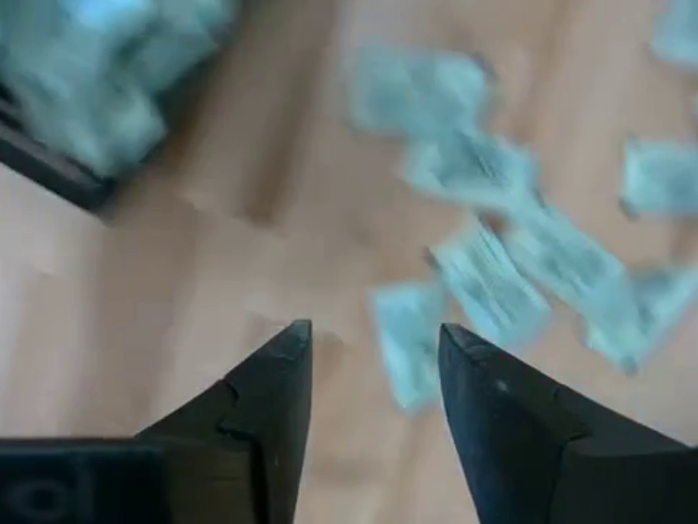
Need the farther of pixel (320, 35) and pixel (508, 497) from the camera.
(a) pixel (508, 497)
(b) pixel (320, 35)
(b)

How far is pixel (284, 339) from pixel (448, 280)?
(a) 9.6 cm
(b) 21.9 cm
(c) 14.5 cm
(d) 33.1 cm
(c)

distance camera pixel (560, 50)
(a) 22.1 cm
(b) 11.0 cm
(a)

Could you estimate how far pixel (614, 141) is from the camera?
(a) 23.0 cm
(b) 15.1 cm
(a)

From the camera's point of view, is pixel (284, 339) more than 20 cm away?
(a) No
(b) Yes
(a)

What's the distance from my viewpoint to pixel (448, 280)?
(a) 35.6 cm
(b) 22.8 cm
(b)

